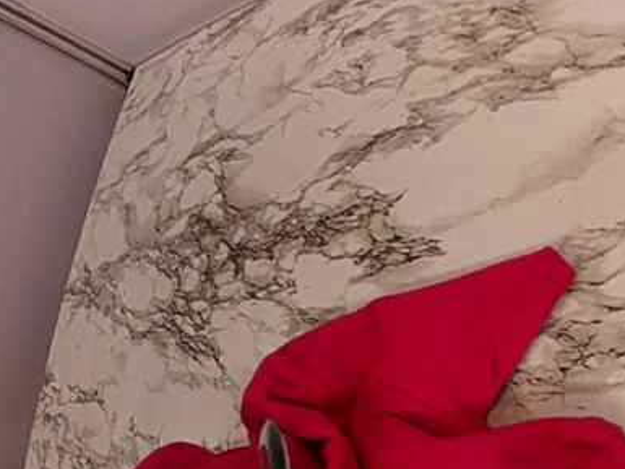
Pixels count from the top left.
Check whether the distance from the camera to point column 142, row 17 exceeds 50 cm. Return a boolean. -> true
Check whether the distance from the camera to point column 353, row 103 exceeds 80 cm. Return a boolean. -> false
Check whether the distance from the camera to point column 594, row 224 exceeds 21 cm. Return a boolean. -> true
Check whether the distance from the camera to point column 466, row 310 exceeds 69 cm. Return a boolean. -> false
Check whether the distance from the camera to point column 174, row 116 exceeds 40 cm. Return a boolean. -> true
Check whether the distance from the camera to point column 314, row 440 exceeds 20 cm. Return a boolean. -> true
